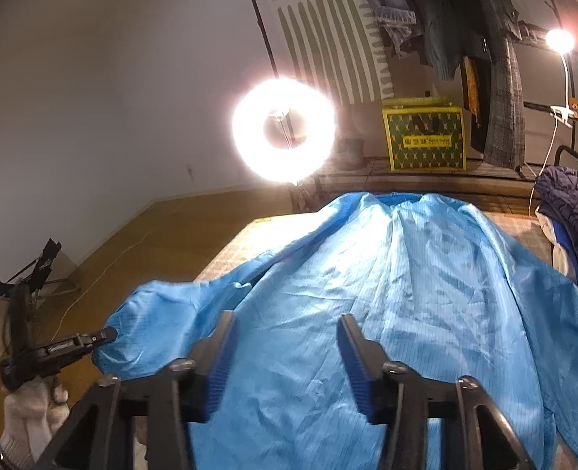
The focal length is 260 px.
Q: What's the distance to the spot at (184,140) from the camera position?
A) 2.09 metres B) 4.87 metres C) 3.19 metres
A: A
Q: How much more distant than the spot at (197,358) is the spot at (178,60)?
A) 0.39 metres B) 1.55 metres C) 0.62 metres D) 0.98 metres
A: B
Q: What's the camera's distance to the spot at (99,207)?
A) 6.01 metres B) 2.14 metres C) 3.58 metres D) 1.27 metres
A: B
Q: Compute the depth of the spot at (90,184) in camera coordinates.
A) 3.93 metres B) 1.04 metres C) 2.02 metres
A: C
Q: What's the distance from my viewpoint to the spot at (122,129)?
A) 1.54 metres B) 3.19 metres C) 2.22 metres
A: C
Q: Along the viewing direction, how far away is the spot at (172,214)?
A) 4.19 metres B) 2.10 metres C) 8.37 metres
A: B
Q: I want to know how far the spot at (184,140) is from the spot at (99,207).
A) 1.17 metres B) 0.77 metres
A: A
